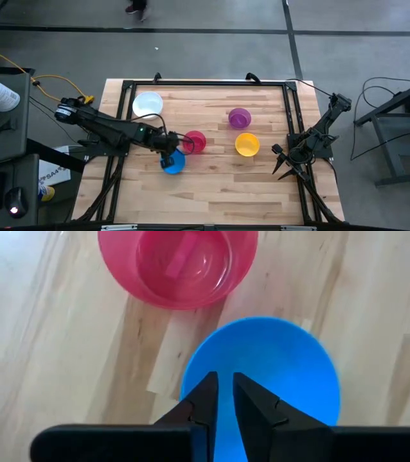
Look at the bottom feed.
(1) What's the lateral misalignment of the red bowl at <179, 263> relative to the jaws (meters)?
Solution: Left: 0.036 meters
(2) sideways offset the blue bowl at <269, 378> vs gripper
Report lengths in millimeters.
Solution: Right: 48 millimeters
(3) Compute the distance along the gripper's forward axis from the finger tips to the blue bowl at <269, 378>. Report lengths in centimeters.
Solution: Approximately 7.7 centimeters
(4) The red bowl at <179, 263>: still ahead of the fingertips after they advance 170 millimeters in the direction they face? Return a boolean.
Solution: False
